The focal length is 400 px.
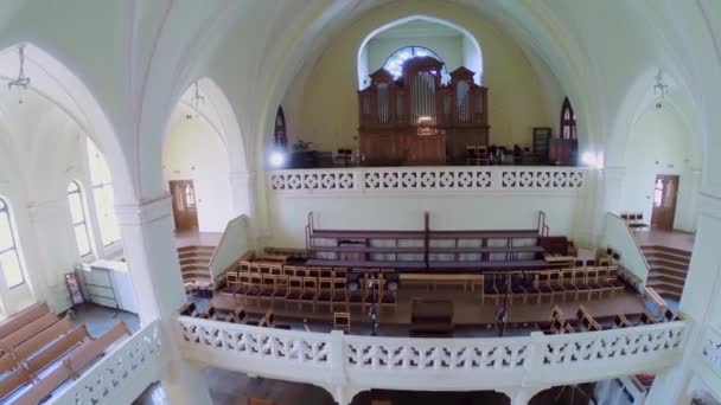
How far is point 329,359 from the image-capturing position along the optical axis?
260 inches

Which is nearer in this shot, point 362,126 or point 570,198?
point 570,198

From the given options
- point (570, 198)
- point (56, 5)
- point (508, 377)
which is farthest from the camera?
point (570, 198)

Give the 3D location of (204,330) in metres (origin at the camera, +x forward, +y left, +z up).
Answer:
(7.25, 2.82, -2.33)

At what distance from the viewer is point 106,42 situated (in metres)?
6.06

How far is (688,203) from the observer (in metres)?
14.8

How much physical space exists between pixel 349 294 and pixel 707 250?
713 cm

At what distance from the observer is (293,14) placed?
11.8m

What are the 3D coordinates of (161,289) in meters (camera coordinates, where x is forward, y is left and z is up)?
(7.23, 3.58, -1.57)

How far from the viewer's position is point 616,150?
37.4 feet

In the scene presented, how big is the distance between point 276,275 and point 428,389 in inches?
215

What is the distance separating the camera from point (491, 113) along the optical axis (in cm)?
1592

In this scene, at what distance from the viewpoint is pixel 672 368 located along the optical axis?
270 inches

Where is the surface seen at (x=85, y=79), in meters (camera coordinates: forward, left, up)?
(5.96, 4.08, 1.83)

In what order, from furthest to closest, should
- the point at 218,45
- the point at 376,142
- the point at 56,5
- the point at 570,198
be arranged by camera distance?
the point at 376,142 → the point at 570,198 → the point at 218,45 → the point at 56,5

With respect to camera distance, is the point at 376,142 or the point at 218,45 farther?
the point at 376,142

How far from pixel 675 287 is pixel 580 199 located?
3.70 metres

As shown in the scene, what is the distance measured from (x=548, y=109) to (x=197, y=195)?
14264mm

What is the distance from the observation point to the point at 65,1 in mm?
5348

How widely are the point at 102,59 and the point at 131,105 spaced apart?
775mm

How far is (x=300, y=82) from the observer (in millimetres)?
15992

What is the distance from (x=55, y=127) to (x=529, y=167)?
47.0 feet

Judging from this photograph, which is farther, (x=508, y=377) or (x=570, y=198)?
(x=570, y=198)
